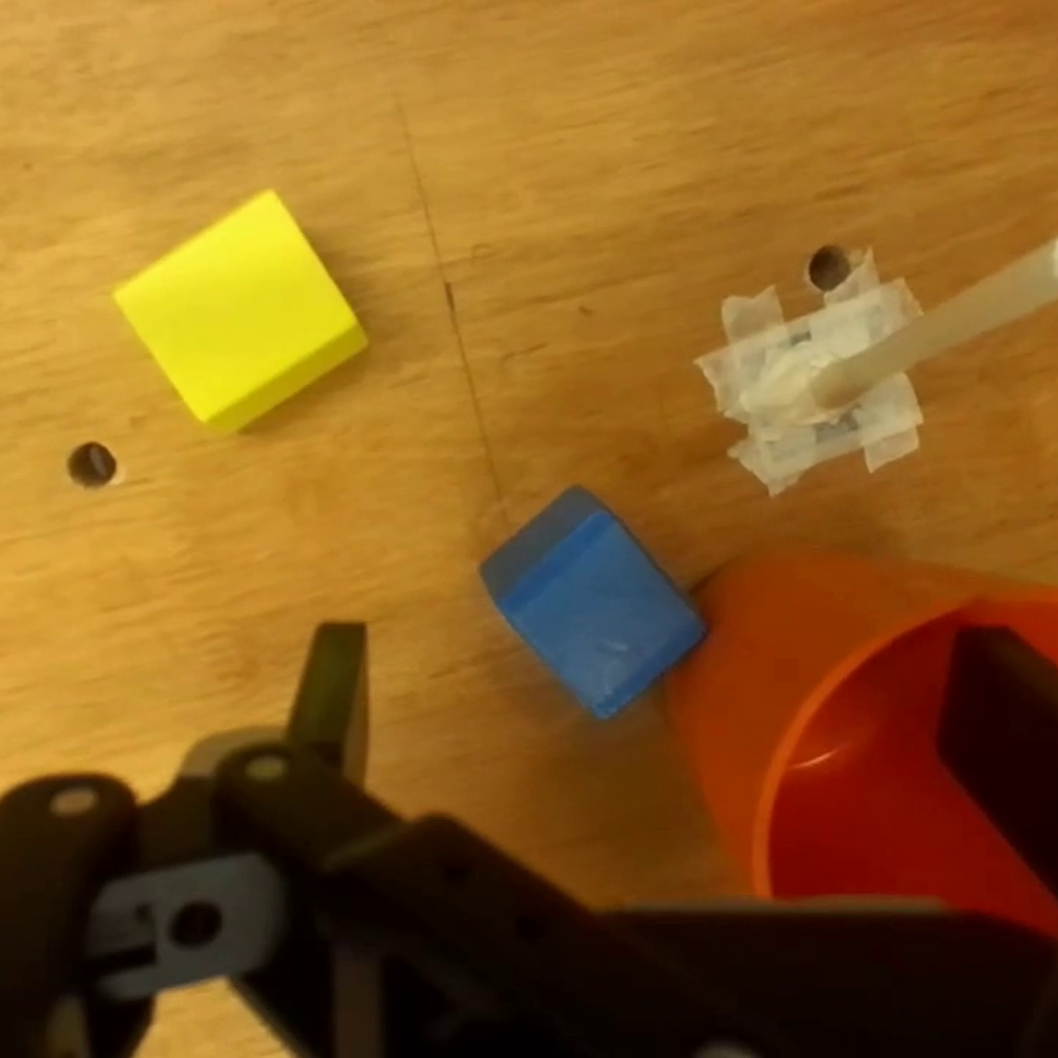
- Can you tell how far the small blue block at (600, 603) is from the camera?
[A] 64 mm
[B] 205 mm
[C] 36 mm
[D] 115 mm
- B
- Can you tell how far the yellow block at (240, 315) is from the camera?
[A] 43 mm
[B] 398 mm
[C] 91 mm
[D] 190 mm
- D
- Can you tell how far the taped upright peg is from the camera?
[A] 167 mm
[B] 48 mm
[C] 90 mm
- A
